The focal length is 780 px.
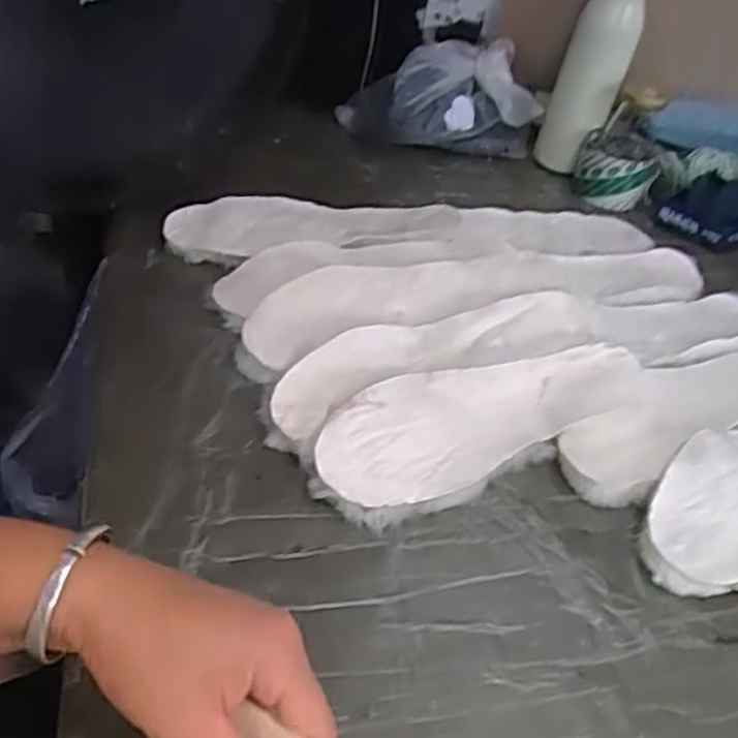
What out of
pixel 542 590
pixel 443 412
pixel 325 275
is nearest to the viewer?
pixel 542 590

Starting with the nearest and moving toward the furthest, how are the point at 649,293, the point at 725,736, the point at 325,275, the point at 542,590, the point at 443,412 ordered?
1. the point at 725,736
2. the point at 542,590
3. the point at 443,412
4. the point at 325,275
5. the point at 649,293

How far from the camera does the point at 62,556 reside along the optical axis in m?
0.318

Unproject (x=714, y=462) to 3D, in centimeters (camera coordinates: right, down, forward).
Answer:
(23.7, 6.4, 53.4)

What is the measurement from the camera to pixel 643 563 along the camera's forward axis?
0.499 m

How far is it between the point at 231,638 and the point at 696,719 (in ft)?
0.910

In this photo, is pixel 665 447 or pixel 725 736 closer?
pixel 725 736

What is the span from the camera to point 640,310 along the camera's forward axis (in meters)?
0.691

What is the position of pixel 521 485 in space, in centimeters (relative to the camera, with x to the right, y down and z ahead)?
(10.5, 8.0, 53.5)

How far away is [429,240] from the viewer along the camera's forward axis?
71.1 centimetres

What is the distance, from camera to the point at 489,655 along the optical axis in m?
0.442

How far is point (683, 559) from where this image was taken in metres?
0.495

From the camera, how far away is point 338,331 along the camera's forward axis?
0.589 m

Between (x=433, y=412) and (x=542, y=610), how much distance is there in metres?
0.149

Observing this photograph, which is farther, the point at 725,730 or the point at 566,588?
the point at 566,588

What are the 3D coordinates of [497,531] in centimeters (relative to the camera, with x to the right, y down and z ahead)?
(8.4, 10.6, 50.8)

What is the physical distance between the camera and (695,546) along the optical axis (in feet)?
1.644

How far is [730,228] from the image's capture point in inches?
31.89

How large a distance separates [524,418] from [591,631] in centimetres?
15.4

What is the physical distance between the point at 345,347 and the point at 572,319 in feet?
0.604

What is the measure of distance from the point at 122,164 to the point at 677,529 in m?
0.673

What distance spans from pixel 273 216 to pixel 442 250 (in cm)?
15.9
